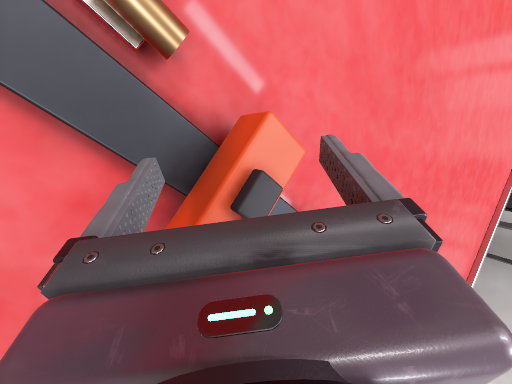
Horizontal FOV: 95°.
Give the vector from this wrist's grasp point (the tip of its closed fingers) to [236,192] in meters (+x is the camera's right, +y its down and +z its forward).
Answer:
(-0.005, 0.023, 0.029)

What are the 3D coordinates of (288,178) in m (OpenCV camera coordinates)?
(0.031, -0.013, 0.220)

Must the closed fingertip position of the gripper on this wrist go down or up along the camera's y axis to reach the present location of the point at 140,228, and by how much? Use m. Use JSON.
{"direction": "down", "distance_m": 0.042}

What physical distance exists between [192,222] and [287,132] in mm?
113

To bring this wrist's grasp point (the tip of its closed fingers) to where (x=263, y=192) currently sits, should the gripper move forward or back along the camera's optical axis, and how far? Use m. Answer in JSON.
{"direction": "forward", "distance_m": 0.026}

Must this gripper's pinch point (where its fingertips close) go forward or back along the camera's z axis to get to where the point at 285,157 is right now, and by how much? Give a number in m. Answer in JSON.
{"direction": "forward", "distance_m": 0.051}

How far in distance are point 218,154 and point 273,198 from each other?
0.069m

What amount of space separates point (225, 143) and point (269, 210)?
0.078 m

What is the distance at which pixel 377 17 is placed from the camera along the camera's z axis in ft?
1.191

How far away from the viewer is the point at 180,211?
210 millimetres

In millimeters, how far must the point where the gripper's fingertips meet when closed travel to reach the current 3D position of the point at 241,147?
36

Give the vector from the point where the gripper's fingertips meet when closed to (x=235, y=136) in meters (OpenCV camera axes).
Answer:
(-0.008, -0.028, 0.053)

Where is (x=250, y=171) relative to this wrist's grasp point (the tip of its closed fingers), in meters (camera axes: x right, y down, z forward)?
(0.006, 0.006, 0.033)

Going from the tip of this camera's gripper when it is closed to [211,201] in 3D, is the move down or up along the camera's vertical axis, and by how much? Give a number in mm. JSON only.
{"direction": "down", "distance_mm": 30}

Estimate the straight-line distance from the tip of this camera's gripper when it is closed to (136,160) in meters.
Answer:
0.093

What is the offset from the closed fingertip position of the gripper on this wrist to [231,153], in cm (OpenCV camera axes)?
(-1.0, -1.0, 3.9)

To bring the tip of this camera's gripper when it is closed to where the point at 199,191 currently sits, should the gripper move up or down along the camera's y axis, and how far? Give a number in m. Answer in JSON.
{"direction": "down", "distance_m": 0.022}

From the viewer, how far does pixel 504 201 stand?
3.605ft

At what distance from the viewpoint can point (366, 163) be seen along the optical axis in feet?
0.400

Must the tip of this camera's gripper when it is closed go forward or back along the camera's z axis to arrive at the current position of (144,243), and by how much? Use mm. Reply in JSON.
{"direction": "back", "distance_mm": 88}
